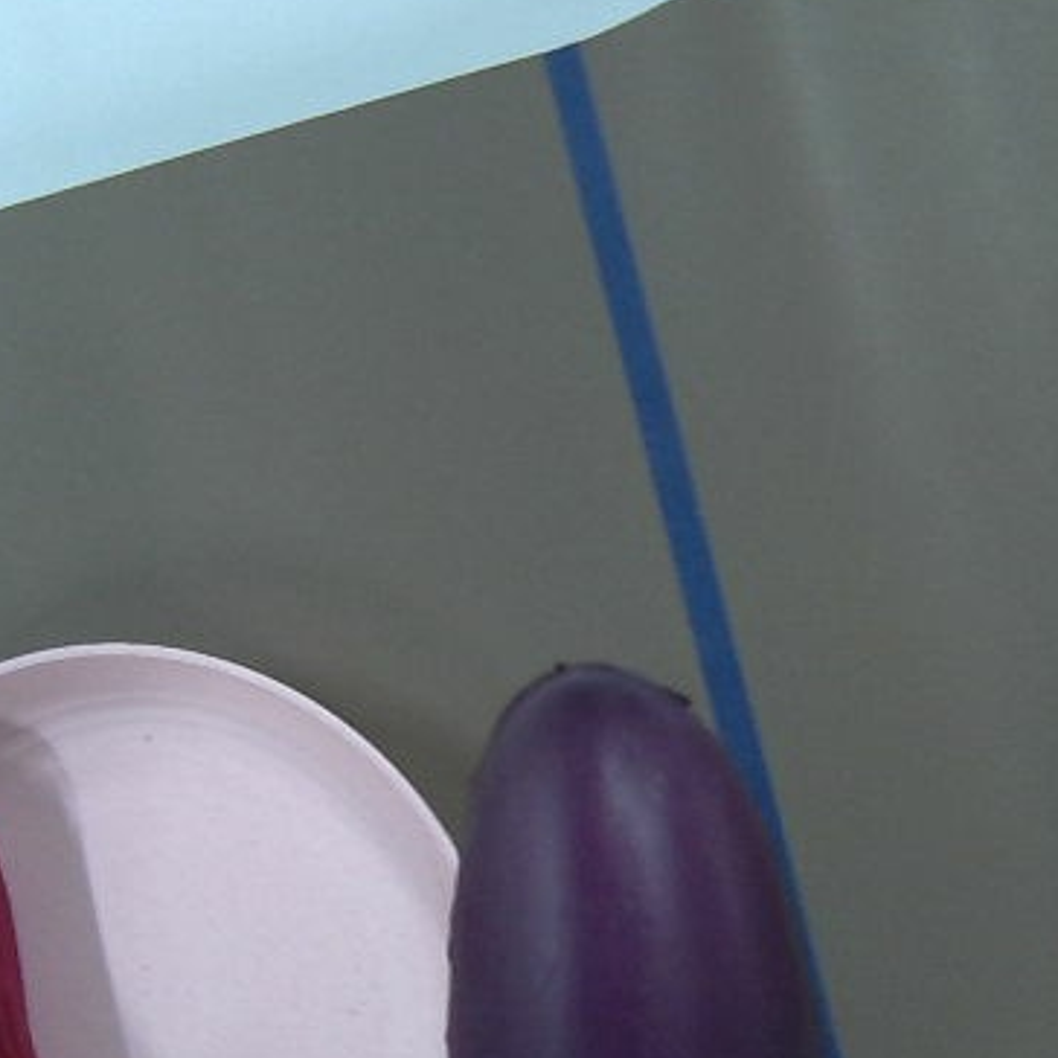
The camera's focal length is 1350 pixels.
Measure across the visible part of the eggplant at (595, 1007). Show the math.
Real size ≈ 4.0 cm
Opposite edges: (449, 1007), (818, 1007)
Apparent size = 818 - 449 = 369 px
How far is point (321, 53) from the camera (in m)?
0.466
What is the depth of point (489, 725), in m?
0.363
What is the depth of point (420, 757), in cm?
36.4
